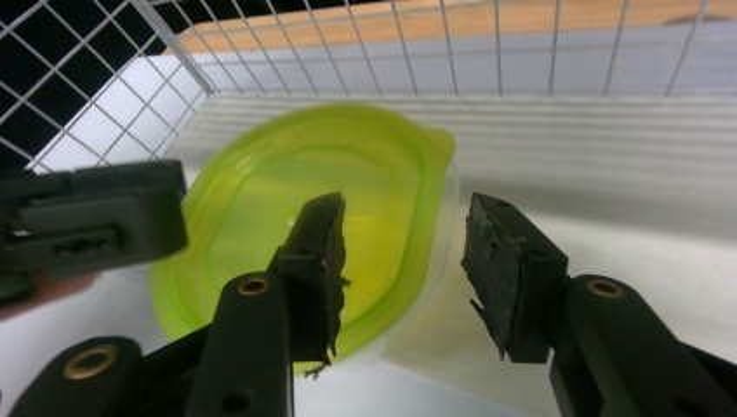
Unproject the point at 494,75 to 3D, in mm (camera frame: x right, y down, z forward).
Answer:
(75, -79, 222)

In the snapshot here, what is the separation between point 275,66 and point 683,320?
295 millimetres

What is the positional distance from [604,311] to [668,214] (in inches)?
4.65

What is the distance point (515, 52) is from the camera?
23.1cm

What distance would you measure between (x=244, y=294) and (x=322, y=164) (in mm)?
78

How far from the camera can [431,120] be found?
0.708ft

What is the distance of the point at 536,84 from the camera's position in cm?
20.7

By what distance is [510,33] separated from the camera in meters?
0.247

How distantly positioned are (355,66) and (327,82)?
23 mm

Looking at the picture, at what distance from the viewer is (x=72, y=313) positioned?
0.803ft

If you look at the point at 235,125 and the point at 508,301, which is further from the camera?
the point at 235,125

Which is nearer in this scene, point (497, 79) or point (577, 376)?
point (577, 376)

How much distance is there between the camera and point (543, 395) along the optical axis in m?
0.130

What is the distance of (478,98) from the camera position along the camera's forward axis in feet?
0.705

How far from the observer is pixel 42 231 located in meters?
0.114

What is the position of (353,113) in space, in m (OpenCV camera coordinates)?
(-0.005, -0.035, 0.137)

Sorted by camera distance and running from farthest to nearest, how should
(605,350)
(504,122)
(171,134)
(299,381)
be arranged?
(171,134), (504,122), (299,381), (605,350)
